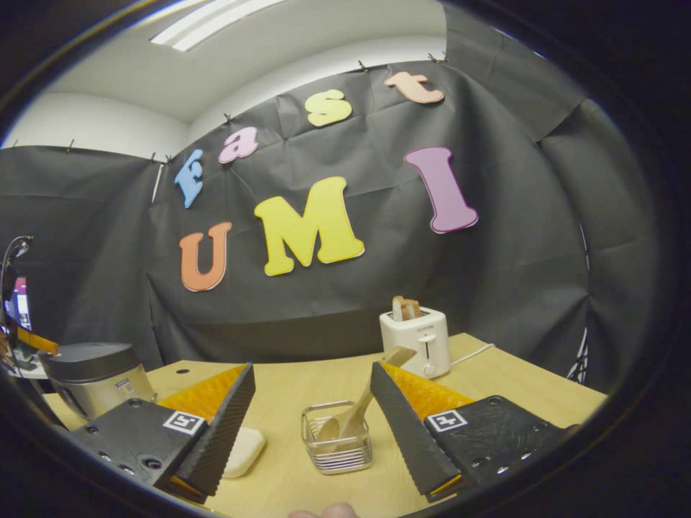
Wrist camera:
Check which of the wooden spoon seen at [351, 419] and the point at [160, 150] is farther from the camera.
the point at [160, 150]
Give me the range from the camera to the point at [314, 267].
0.738 metres
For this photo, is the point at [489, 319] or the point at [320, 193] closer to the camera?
the point at [489, 319]
